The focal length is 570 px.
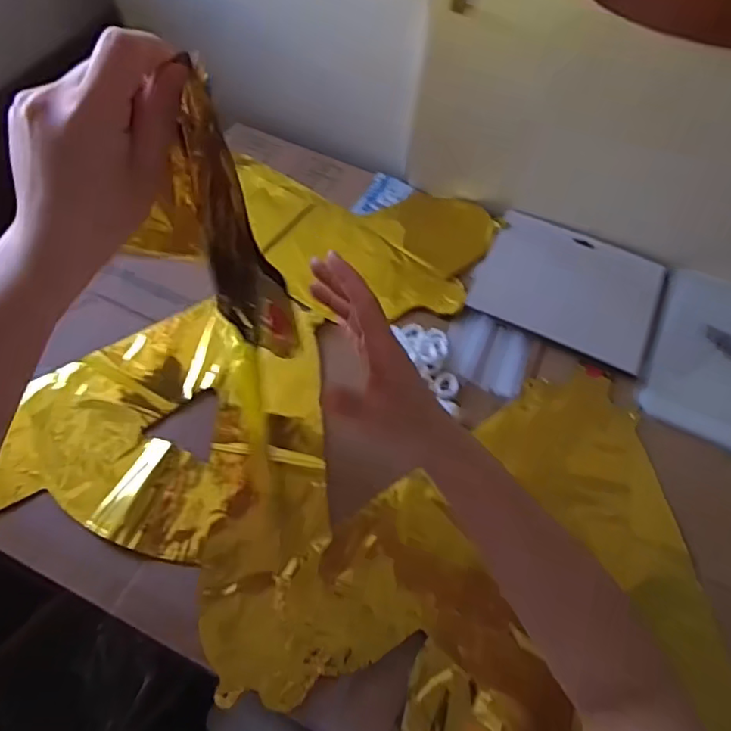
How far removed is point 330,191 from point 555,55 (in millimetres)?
295

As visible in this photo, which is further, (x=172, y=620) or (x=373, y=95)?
(x=373, y=95)

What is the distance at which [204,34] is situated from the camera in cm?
82.9

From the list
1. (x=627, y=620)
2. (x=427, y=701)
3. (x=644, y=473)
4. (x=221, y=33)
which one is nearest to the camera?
(x=627, y=620)

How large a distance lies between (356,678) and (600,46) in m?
0.648

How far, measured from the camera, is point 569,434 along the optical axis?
580 mm

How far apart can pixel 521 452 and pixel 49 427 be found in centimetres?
45.6

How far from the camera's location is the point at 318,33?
0.842 meters

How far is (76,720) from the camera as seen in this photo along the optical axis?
90.4 centimetres

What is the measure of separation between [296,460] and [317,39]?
65.0 cm

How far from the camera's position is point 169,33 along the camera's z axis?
82.3 centimetres

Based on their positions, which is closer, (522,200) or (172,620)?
(172,620)

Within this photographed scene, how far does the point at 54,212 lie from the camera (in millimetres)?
262

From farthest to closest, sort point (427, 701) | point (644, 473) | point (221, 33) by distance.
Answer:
point (221, 33) > point (644, 473) > point (427, 701)

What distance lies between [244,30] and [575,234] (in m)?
0.561

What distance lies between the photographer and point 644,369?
2.009ft

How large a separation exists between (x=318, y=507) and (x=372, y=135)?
24.61 inches

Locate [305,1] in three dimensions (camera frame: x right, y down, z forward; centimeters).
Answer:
(-8.6, -51.9, 81.6)

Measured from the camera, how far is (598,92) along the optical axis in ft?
1.960

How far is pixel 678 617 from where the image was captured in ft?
1.589

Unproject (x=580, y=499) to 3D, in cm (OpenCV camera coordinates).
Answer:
(20.2, 12.6, 53.8)

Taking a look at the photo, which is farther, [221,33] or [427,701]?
[221,33]

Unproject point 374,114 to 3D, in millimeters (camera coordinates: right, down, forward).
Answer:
(14, -390, 890)
